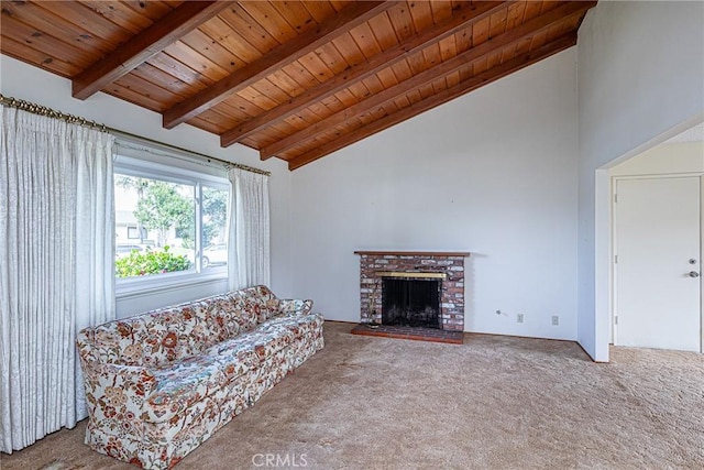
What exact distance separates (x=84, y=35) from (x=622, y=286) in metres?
5.46

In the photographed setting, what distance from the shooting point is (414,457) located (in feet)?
6.72

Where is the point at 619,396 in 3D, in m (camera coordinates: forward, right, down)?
(2.76, 2.16, 1.31)

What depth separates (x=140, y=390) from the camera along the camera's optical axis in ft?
6.41

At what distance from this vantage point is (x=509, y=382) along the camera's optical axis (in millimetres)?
3055

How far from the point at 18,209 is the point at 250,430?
6.69 feet

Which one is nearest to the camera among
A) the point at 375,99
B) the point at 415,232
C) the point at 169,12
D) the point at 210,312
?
the point at 169,12

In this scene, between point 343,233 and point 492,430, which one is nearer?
point 492,430

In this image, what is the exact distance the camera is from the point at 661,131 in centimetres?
221

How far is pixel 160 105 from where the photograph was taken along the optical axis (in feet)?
10.1

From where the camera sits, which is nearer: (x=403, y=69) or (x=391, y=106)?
(x=403, y=69)

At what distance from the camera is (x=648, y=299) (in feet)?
12.8

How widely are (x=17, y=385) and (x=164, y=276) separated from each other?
141 cm

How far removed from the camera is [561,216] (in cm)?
422

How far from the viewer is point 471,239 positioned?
4582 millimetres

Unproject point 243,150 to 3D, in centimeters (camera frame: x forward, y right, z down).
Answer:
(439, -140, -109)

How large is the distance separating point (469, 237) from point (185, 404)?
148 inches

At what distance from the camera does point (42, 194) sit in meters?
2.21

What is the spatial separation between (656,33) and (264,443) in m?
3.74

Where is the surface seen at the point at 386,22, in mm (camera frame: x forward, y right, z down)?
(2846, 289, -1772)

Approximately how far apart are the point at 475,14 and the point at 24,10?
3.08 metres

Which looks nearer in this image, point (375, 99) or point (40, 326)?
point (40, 326)

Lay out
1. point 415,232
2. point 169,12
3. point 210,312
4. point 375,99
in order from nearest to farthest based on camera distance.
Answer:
1. point 169,12
2. point 210,312
3. point 375,99
4. point 415,232
